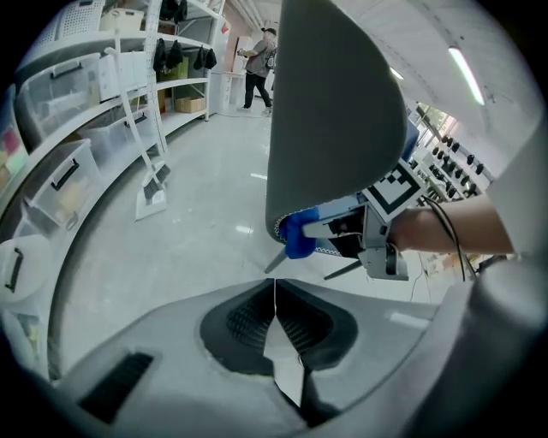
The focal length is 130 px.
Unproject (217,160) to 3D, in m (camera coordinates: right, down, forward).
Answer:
(-0.496, -0.490, 1.038)

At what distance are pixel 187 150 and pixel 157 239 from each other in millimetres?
884

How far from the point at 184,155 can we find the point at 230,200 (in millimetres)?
706

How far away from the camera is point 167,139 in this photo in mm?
1056

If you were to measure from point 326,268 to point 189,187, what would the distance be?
3.458 ft

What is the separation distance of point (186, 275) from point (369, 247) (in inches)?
29.33

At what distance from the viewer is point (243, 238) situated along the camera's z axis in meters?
0.730

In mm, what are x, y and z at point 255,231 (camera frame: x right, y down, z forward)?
(-107, 94, 770)

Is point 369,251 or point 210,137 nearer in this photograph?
point 369,251

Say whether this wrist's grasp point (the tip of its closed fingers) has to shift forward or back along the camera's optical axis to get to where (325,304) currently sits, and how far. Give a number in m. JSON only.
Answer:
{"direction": "back", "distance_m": 0.046}

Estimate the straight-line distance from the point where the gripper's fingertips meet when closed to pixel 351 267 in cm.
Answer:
51.9

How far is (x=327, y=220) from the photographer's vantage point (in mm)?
184

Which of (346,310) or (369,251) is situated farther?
(369,251)

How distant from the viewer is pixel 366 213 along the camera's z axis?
135mm

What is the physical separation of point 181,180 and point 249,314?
3.516 feet

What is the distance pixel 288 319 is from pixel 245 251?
2.103 ft

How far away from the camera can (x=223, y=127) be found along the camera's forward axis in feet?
4.703

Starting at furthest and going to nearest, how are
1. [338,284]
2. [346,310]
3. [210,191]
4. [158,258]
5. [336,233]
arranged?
[210,191] → [338,284] → [158,258] → [336,233] → [346,310]

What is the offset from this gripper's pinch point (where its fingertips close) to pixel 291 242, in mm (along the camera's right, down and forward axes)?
(26, -3, 129)

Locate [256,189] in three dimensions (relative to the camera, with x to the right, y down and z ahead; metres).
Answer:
(-0.127, -0.198, 0.952)

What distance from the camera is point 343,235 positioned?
0.175m

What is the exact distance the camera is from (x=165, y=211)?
68.3cm

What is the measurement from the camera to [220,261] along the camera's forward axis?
2.073 feet

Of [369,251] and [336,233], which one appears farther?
[336,233]

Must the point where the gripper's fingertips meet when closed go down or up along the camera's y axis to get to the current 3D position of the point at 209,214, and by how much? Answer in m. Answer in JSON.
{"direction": "up", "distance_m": 0.063}

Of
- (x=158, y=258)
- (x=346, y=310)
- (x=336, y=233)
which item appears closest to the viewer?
(x=346, y=310)

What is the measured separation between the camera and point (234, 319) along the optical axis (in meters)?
0.060
